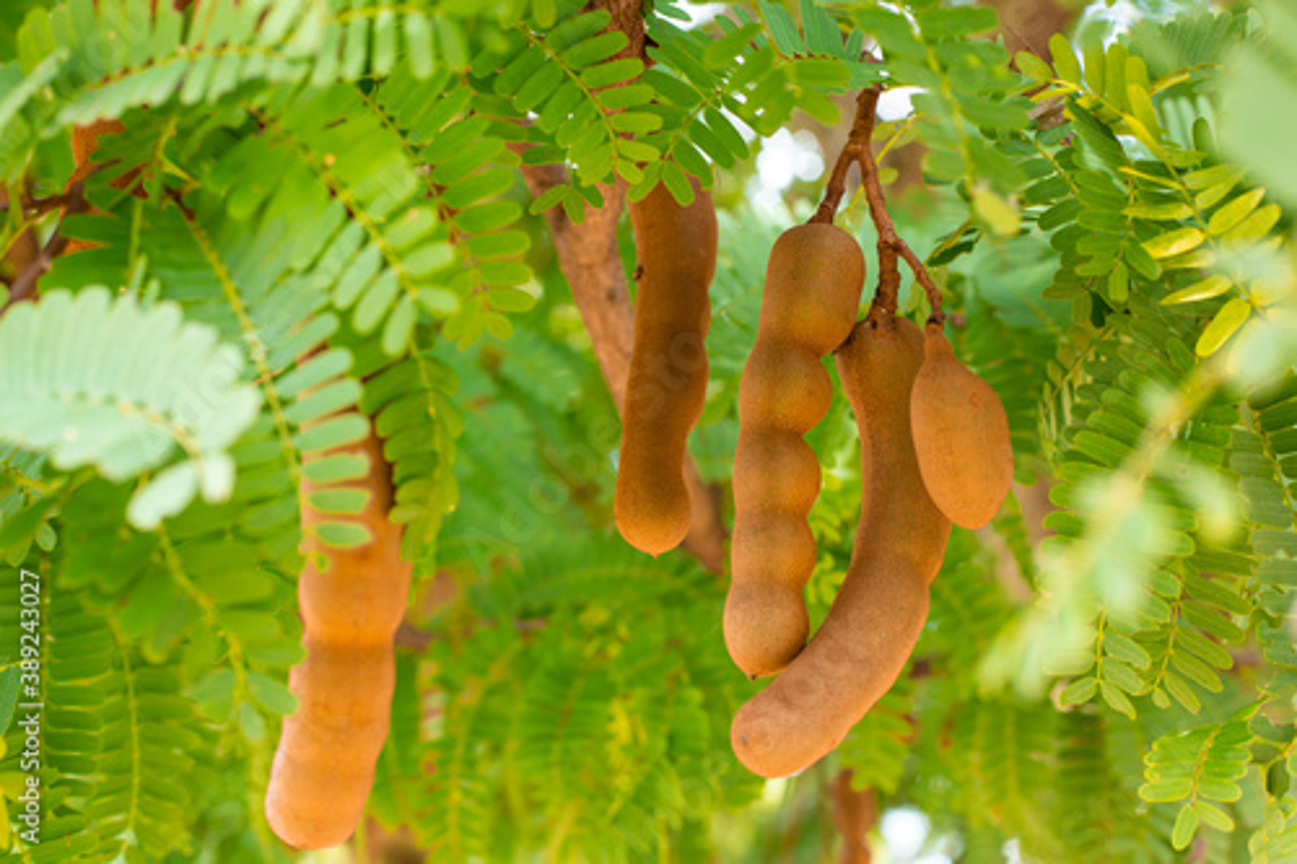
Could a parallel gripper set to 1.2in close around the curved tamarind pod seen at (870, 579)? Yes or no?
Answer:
Yes.
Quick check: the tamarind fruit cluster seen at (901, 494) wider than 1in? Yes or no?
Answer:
Yes.
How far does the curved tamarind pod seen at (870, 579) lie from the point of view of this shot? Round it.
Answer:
15in.
